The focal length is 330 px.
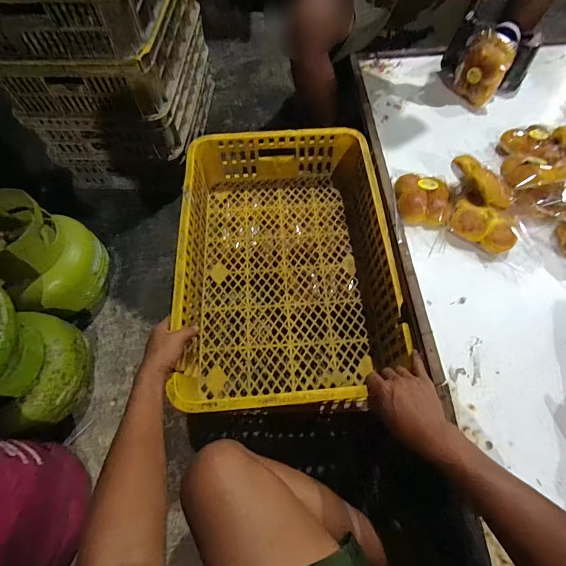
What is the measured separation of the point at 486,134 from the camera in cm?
77.8

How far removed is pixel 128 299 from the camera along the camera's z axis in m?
0.909

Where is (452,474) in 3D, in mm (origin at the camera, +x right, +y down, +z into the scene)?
(203, 230, 392)

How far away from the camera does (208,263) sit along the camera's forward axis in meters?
0.777

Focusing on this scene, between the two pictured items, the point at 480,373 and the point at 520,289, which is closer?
the point at 480,373

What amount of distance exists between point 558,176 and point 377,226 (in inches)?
12.52

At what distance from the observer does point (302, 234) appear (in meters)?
0.816

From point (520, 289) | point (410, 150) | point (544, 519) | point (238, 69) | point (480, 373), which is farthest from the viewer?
point (238, 69)

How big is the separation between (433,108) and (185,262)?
2.359 ft

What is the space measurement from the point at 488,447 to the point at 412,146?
24.47 inches

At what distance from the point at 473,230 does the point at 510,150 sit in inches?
10.08

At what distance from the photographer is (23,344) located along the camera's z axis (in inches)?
24.73

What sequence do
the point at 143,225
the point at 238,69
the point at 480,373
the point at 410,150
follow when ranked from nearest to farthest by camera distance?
the point at 480,373, the point at 410,150, the point at 143,225, the point at 238,69

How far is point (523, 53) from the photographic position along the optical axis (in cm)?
78.1

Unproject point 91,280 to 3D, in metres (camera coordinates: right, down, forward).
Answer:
(-0.477, -0.007, 0.815)

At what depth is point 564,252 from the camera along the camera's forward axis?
0.616 m

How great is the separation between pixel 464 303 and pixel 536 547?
343mm

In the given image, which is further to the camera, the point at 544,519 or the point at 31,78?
the point at 31,78

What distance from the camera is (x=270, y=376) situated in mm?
659

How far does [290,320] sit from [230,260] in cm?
20.8

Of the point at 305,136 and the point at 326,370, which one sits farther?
the point at 305,136

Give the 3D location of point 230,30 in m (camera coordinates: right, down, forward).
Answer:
(-0.246, -1.181, 1.525)

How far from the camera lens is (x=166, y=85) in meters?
0.866
